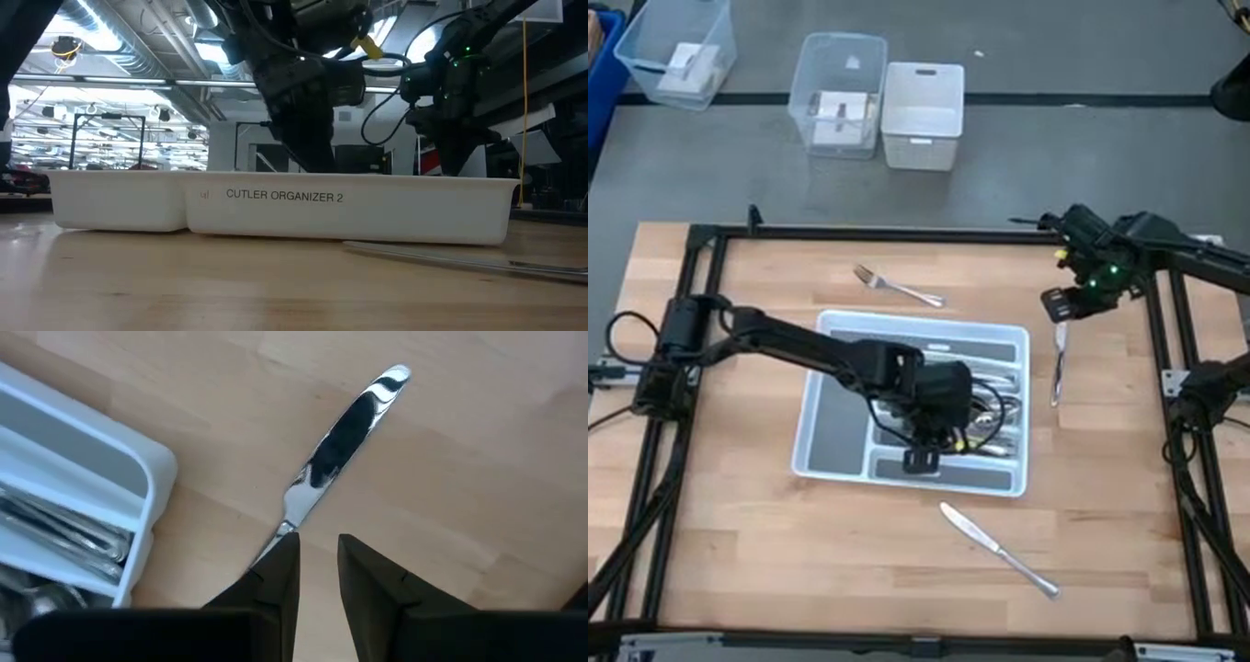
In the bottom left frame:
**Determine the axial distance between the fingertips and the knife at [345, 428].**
82 millimeters.

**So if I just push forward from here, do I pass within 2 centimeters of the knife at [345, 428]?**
No.

